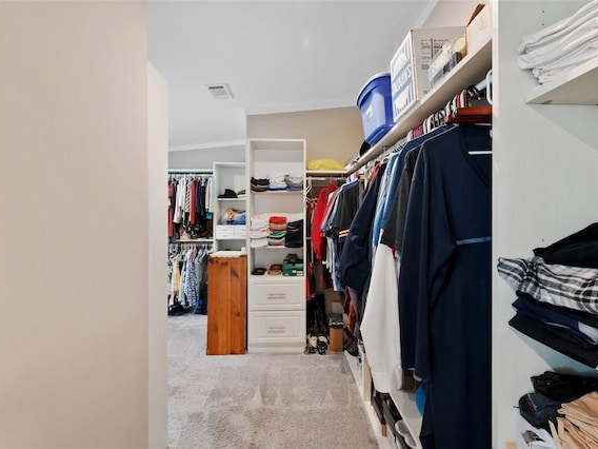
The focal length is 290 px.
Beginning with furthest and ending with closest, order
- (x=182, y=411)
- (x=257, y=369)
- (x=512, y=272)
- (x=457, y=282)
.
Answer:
(x=257, y=369) > (x=182, y=411) > (x=457, y=282) > (x=512, y=272)

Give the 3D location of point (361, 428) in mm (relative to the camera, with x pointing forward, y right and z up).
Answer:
(1776, 388, -1256)

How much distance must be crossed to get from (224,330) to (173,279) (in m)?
1.60

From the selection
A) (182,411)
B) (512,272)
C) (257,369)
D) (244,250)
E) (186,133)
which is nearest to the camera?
(512,272)

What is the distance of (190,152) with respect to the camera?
15.2 feet

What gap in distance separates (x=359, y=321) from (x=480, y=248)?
0.88 meters

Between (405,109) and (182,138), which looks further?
(182,138)

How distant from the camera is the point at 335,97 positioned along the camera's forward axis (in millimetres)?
3123

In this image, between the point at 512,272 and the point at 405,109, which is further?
the point at 405,109

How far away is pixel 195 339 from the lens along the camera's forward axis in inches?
127

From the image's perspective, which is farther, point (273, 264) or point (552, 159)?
point (273, 264)

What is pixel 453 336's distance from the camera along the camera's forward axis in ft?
2.72

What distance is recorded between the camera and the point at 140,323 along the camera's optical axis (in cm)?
102

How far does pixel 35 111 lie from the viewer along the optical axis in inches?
23.4

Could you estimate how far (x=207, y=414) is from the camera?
1.94m

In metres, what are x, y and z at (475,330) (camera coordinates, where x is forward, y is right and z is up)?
(0.85, 0.53, -0.31)

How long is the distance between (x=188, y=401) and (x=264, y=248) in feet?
5.16

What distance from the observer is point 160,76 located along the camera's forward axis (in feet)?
4.96

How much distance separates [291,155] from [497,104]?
8.88ft

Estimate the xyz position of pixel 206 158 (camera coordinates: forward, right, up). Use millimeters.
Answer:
(4633, -1450, 1040)

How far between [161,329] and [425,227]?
1391mm

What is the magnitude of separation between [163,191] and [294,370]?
184cm

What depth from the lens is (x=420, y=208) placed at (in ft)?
2.88
